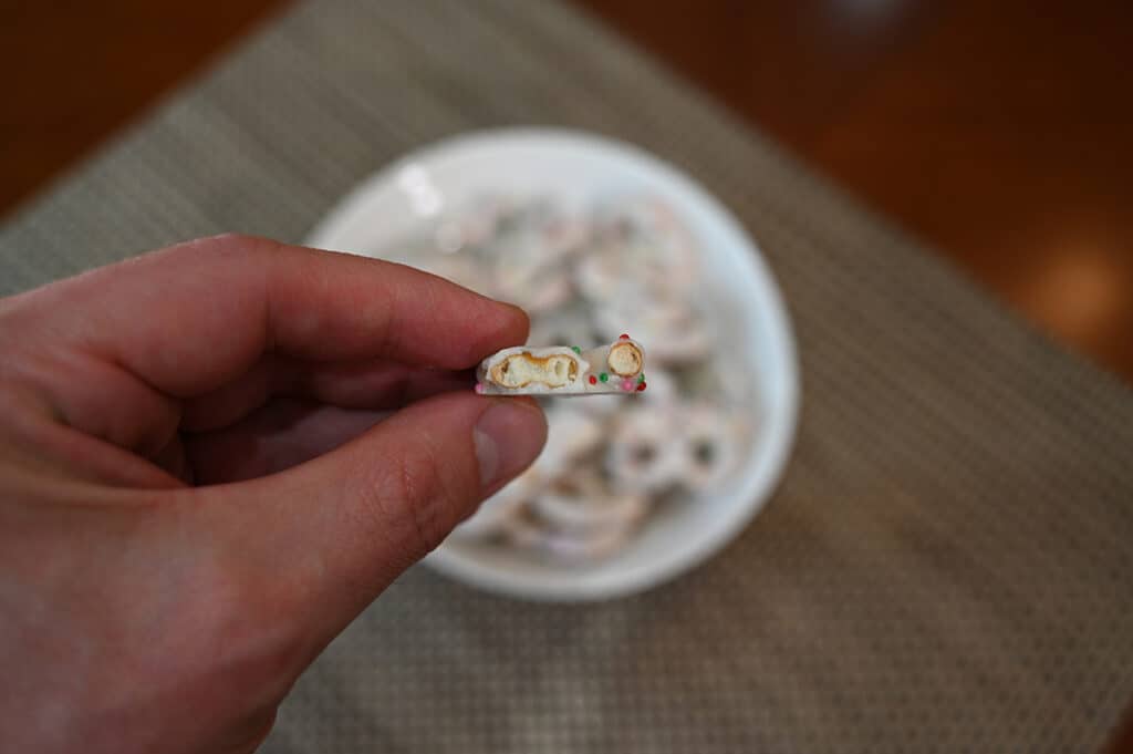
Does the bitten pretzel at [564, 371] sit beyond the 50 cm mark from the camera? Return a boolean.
false
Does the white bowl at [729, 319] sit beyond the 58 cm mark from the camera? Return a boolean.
false
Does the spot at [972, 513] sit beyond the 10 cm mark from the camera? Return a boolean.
true
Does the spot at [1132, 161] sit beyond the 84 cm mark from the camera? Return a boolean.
false
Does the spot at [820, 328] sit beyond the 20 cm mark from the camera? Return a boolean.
true
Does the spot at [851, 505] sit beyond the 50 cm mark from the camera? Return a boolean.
false
